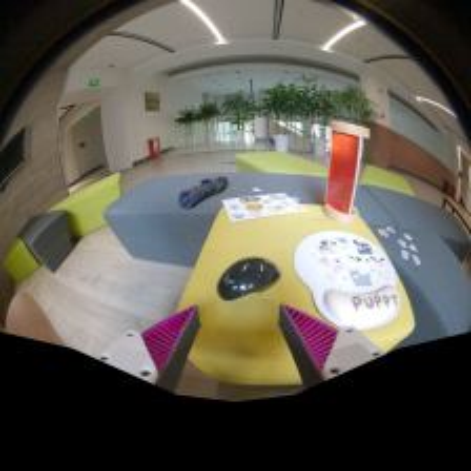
Next: overall length of the black mouse. Report lengths in cm.

9.2

What is the depth value of the bare yellow table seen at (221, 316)? Report lengths in cm.

23.9

Which is the closer of the two, the lime-green bench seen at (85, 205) or the black mouse?

black mouse

Can you tell how far the round white mat is from the camera? Report lengths in cm.

27.5

